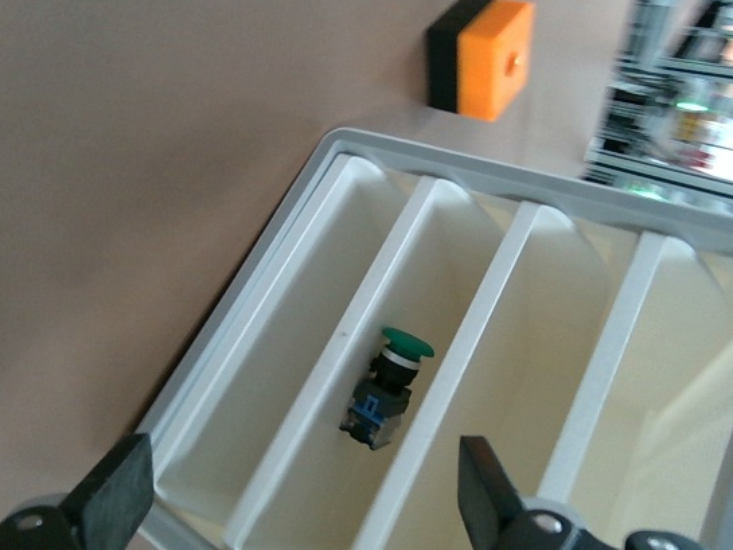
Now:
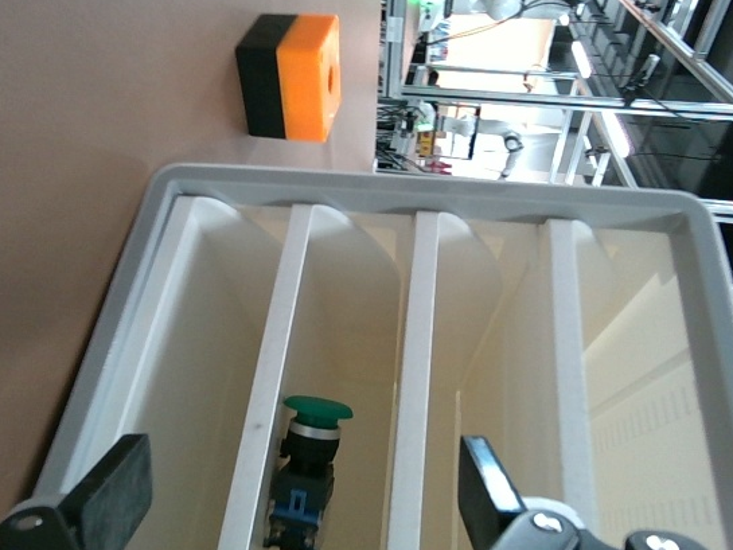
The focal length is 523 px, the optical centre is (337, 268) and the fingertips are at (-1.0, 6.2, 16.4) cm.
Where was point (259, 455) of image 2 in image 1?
[338, 353]
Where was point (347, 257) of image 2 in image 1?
[469, 227]
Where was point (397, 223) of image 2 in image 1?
[510, 208]
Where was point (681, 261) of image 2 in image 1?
out of view
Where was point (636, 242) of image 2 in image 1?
out of view
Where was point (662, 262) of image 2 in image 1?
out of view
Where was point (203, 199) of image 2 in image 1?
[358, 159]
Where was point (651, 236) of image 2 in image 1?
out of view
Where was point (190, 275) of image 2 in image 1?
[337, 214]
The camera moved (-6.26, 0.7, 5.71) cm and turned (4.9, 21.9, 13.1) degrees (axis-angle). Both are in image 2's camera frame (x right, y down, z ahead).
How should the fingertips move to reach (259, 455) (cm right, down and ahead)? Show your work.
Same point in image 1: (338, 353)
Lens distortion: small
With the camera's turn undone = (338, 353) rotated by (-4.9, -21.9, -13.1) degrees = (155, 429)
Shift in x = 155 - 259 = -104 px
Pixels from centre = 155 - 337 = -182 px
Depth = (focal length · move right - pixels from centre · move ahead) / shift = (523 · (-6.26) - (-182) · 5.71) / (-104) = (-3273.98 - (-1039.22)) / (-104) = -2234.76 / (-104) = 21.5 cm
Right of the camera = (x - centre x) · depth / focal length = (259 - 337) · 21.5 / 523 = -3.2 cm
Down from the camera = (y - centre y) · depth / focal length = (455 - 268) · 21.5 / 523 = 7.7 cm
Offset = (right, down, depth) - fingertips = (-3.2, 7.7, 21.5) - (-1.0, 6.2, 16.4) = (-2.2, 1.5, 5.1) cm
Between the fingers? no
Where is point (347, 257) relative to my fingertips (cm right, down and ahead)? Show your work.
Same point in image 1: (469, 227)
Lens distortion: small
With the camera's turn undone = (469, 227) rotated by (-4.9, -21.9, -13.1) degrees = (260, 267)
Shift in x = 260 - 347 = -87 px
Pixels from centre = 260 - 337 = -77 px
Depth = (focal length · move right - pixels from centre · move ahead) / shift = (523 · (-6.26) - (-77) · 5.71) / (-87) = (-3273.98 - (-439.67)) / (-87) = -2834.31 / (-87) = 32.6 cm
Right of the camera = (x - centre x) · depth / focal length = (347 - 337) · 32.6 / 523 = 0.6 cm
Down from the camera = (y - centre y) · depth / focal length = (257 - 268) · 32.6 / 523 = -0.7 cm
Offset = (right, down, depth) - fingertips = (0.6, -0.7, 32.6) - (-1.0, 6.2, 16.4) = (1.6, -6.9, 16.2) cm
Between the fingers? no
